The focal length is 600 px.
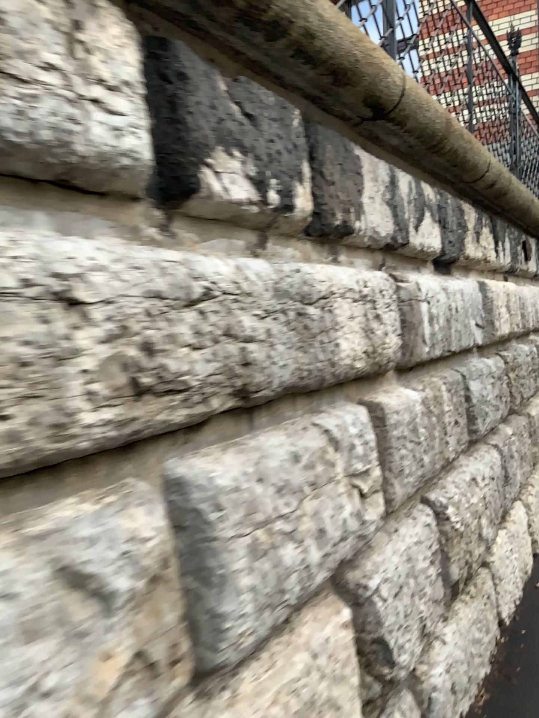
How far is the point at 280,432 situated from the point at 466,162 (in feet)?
6.27

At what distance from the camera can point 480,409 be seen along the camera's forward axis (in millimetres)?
2977

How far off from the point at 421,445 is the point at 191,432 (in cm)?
121

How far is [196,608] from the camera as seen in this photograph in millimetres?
1088

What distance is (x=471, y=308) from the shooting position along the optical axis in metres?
2.80

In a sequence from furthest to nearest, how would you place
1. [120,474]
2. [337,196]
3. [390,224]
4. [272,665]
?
[390,224], [337,196], [272,665], [120,474]

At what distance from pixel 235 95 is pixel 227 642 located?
1.15 metres

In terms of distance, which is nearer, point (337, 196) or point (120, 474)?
point (120, 474)

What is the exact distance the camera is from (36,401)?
32.1 inches

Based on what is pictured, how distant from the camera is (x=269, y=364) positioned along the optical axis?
52.4 inches

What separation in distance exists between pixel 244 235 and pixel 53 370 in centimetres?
74

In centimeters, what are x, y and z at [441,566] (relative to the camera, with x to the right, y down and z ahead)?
(64, 80, 222)

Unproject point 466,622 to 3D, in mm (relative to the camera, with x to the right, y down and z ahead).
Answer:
(789, 1085, 2396)

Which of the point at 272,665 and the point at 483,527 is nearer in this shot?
the point at 272,665

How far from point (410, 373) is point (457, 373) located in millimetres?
440

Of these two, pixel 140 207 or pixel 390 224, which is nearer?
pixel 140 207

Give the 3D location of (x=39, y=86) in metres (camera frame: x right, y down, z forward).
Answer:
(-0.33, -0.38, 0.87)

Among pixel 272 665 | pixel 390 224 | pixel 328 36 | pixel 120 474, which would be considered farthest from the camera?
pixel 390 224

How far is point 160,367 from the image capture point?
3.40 ft

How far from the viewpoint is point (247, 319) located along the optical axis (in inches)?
50.0

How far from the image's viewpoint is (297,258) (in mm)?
1647

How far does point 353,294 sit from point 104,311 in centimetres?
97

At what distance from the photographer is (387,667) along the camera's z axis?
1.75m
